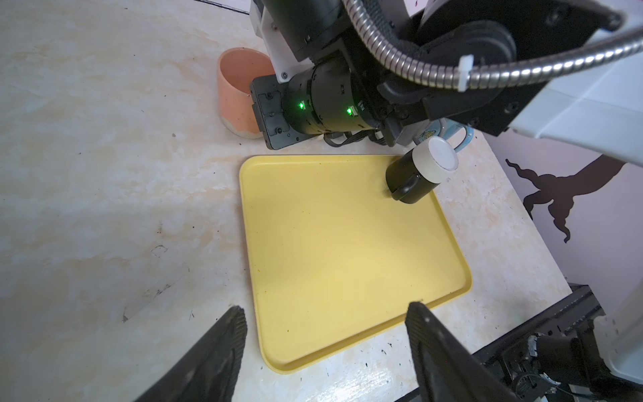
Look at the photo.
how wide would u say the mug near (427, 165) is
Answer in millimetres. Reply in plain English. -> Something like 74 mm.
